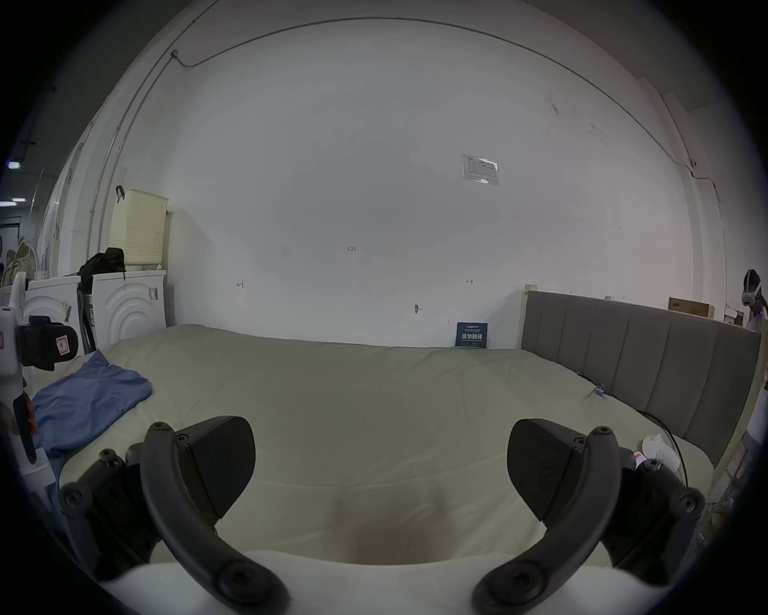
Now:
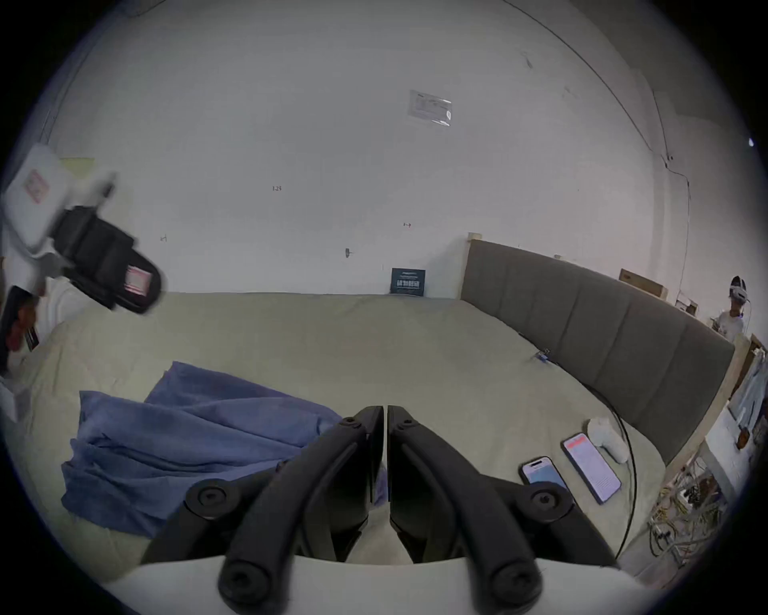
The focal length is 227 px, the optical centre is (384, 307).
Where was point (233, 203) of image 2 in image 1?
[310, 260]
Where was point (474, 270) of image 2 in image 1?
[533, 320]
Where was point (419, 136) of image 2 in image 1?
[473, 197]
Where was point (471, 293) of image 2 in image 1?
[531, 342]
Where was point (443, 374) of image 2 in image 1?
[514, 412]
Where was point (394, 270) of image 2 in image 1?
[459, 324]
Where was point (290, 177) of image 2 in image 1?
[363, 239]
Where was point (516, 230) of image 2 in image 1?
[567, 277]
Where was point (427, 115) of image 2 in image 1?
[477, 177]
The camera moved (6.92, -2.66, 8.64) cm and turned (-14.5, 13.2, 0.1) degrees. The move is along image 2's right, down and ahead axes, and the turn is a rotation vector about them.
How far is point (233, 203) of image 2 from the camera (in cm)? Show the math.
In image 1: (310, 260)
Lens distortion: too large to triangulate
Depth: about 79.3 cm
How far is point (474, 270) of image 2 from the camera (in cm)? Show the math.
In image 1: (533, 320)
Lens distortion: too large to triangulate
Depth: about 99.5 cm
